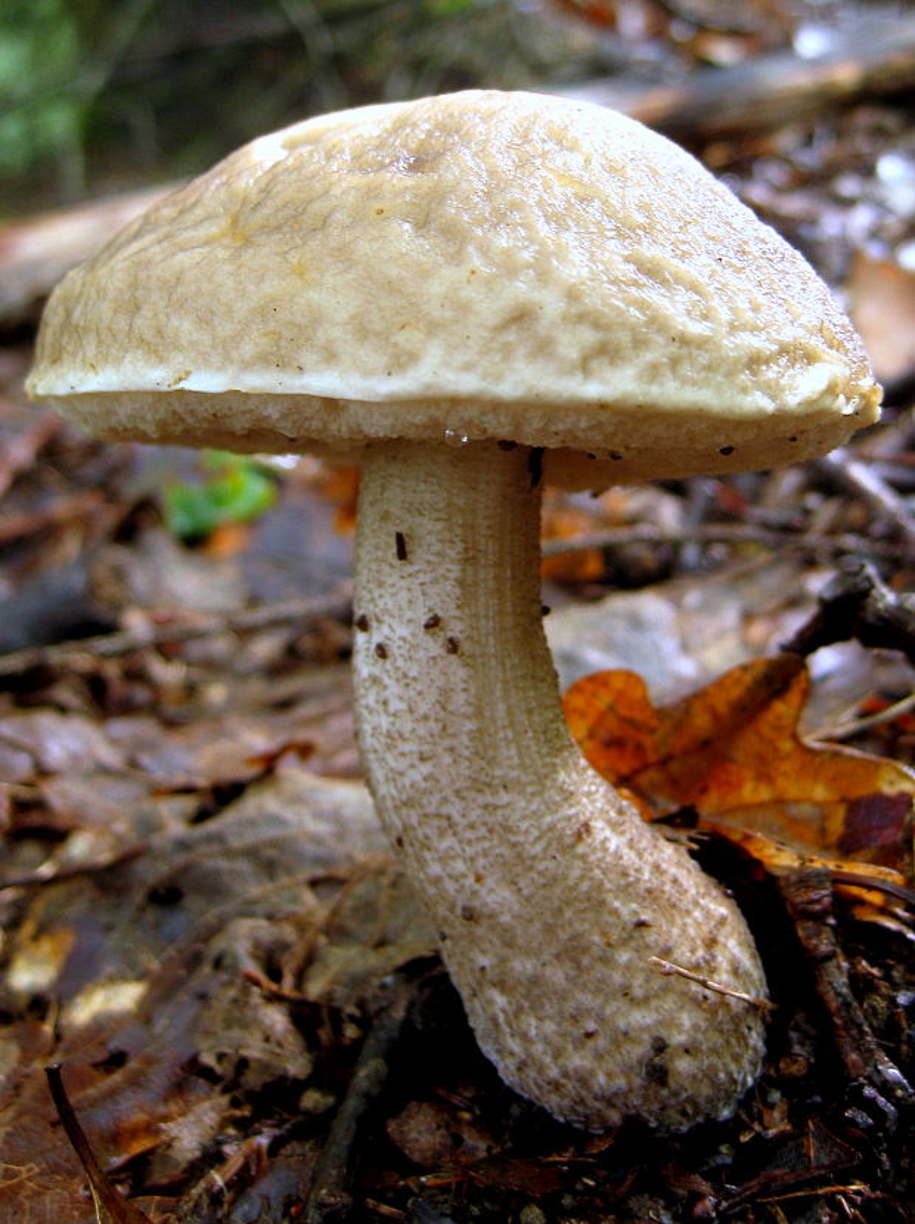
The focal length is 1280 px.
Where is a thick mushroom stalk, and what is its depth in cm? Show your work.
Pixel: (532, 814)
Endpoints: (378, 448), (661, 1127)
Apparent size = sqrt((661 - 378)**2 + (1127 - 448)**2) = 736 px
True size ~ 8.6 cm
Depth = focal length * true size / apparent size = 1280 * 8.6 / 736 = 15.0 cm
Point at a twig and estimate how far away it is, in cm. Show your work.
Pixel: (722, 536)
Endpoints: (545, 542), (896, 545)
Apparent size = sqrt((896 - 545)**2 + (545 - 542)**2) = 351 px
True size ~ 6.5 cm
Depth = focal length * true size / apparent size = 1280 * 6.5 / 351 = 23.7 cm
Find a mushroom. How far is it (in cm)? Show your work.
Pixel: (456, 439)
Endpoints: (382, 107), (655, 1125)
Apparent size = sqrt((655 - 382)**2 + (1125 - 107)**2) = 1054 px
True size ~ 10.8 cm
Depth = focal length * true size / apparent size = 1280 * 10.8 / 1054 = 13.1 cm
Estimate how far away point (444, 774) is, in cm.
14.8
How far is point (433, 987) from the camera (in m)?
0.165
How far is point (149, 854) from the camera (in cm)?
19.8
